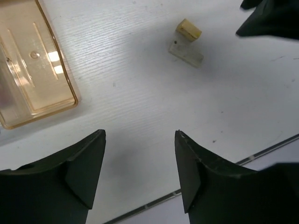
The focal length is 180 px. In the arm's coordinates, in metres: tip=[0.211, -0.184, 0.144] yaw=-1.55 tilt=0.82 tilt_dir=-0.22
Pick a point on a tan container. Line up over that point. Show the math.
Tan container: at (33, 70)
Going straight down, the gripper lands at: (120, 116)
Error right in the picture: about -0.118 m
Error up in the picture: about 0.065 m
Picture right, in the arm's axes = (cos(yaw), sin(yaw)) = (cos(-1.55), sin(-1.55)) = (0.021, -1.000)
Picture up, in the arm's axes = (-sin(yaw), cos(yaw)) = (1.000, 0.021)
Move = error right * picture right + error up * picture up = -0.118 * (0.021, -1.000) + 0.065 * (1.000, 0.021) = (0.063, 0.119) m
Goal = tip + move = (0.211, -0.184) + (0.063, 0.119) = (0.274, -0.065) m
Length of the move = sqrt(0.063^2 + 0.119^2) = 0.135 m
Lined up before moving (within 0.02 m)? 0.135 >= 0.02, so no
